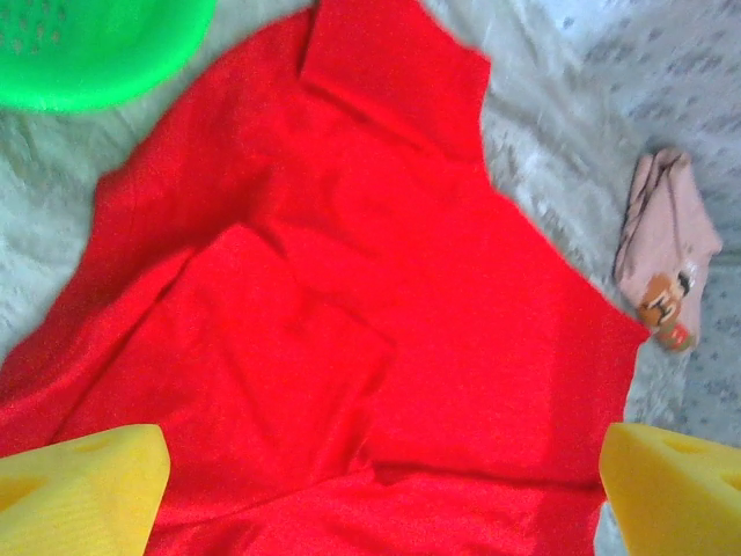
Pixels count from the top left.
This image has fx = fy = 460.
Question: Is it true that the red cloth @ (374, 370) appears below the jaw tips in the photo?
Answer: no

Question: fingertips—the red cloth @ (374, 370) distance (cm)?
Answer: 26

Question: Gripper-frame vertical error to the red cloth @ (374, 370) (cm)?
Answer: down by 14

